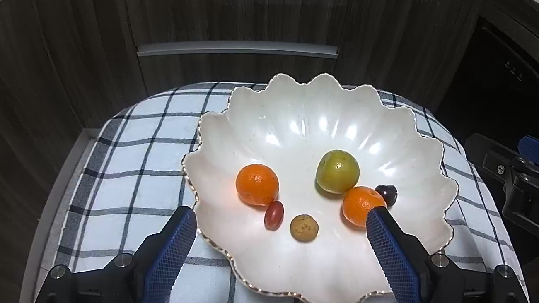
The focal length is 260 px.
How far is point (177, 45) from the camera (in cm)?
63.2
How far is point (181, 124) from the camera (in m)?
0.344
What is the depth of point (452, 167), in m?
0.320
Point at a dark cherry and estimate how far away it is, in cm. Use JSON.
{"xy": [388, 194], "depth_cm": 25.9}
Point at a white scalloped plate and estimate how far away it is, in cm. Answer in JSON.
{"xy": [326, 116], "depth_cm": 34.0}
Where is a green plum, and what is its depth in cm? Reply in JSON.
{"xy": [337, 171], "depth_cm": 25.4}
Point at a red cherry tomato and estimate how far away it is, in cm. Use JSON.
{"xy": [274, 216], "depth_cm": 24.3}
